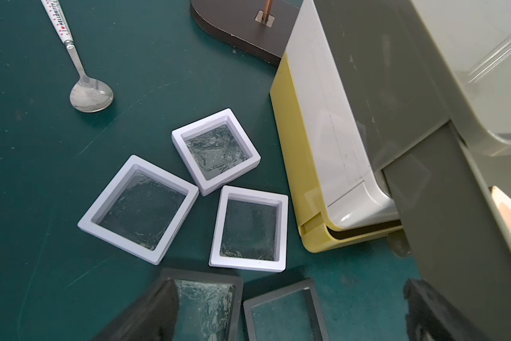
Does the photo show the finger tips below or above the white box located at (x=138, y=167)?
Below
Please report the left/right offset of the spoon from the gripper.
Left: 19.8 centimeters
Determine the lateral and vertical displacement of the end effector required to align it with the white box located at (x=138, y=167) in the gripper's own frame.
Left: 14.3 centimeters, then down: 3.6 centimeters
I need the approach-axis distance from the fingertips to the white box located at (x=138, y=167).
Roughly 14.8 centimeters
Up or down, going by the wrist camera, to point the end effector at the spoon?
Up
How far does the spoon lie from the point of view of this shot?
Roughly 25.8 centimeters
